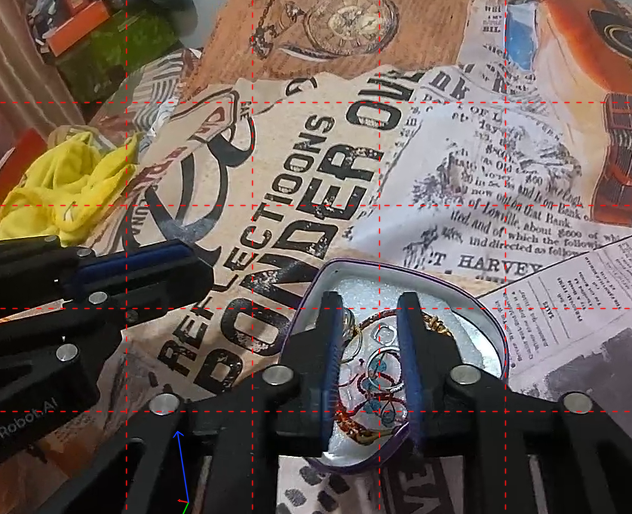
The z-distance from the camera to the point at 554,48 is 344 millimeters.
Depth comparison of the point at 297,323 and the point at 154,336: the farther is the point at 154,336.
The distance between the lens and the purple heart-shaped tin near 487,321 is 141 millimeters.
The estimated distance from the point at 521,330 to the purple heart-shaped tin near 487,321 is 37 millimeters.
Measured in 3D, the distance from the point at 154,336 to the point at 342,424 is 130 millimeters.
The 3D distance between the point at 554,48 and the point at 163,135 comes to 559 millimeters.
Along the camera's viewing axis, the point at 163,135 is 491 millimeters out.
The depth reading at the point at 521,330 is 161 millimeters.
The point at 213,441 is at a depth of 71 millimeters.
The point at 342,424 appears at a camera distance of 146 millimeters.
